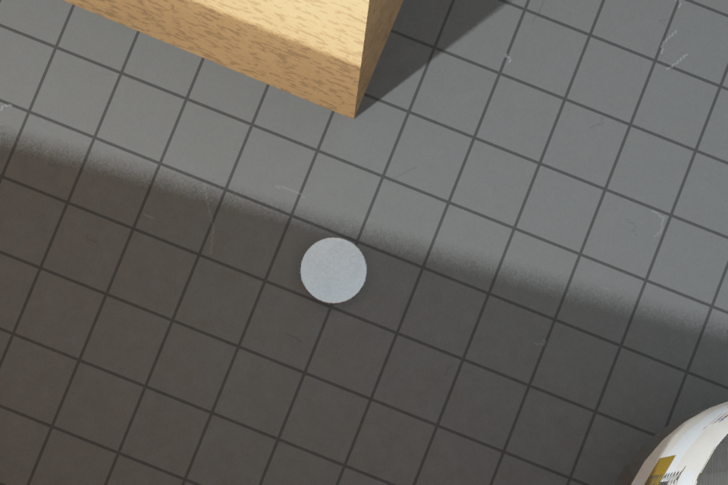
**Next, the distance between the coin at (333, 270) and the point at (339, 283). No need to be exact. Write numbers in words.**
Four millimetres

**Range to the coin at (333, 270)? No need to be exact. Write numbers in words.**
Seven hundred eleven millimetres

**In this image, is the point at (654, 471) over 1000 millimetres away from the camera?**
No

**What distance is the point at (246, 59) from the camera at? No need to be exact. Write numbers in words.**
Six hundred ninety-three millimetres

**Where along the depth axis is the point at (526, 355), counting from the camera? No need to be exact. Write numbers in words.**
Seven hundred eleven millimetres

